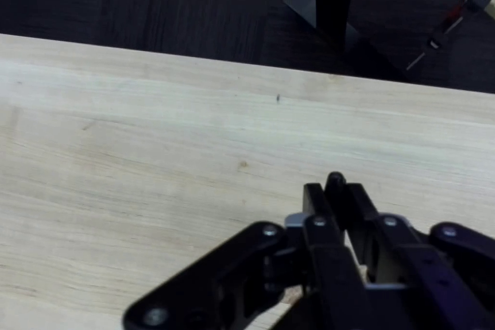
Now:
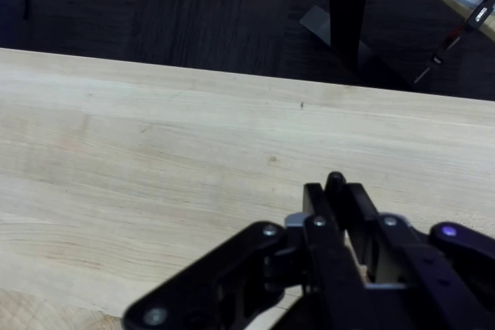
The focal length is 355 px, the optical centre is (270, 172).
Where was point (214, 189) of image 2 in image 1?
[172, 201]
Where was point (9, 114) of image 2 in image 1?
out of view
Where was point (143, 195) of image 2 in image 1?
[87, 207]
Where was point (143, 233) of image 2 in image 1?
[87, 253]
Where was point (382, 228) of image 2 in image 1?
on the gripper
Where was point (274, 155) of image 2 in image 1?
[245, 159]
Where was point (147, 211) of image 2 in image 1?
[91, 227]
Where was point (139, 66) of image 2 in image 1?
[79, 48]
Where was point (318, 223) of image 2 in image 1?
on the gripper
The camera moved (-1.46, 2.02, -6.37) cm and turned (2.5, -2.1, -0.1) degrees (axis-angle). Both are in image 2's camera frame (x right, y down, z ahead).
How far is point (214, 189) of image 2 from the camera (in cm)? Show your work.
Same point in image 1: (172, 201)
Lens distortion: small
With the camera's turn undone = (172, 201) rotated by (-2.5, 2.1, 0.1) degrees = (185, 216)
Shift in x = 185 − 214 = -29 px
Pixels from centre = 185 − 270 = -85 px
Depth = (focal length × move right − pixels from centre × move ahead) ÷ shift = (355 × (-1.46) − (-85) × (-6.37)) ÷ (-29) = (-518.3 − 541.45) ÷ (-29) = -1059.75 ÷ (-29) = 36.5 cm
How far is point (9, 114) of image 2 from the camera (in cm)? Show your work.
Same point in image 1: out of view, so can't triangulate
Estimated depth ≈ 42.2 cm
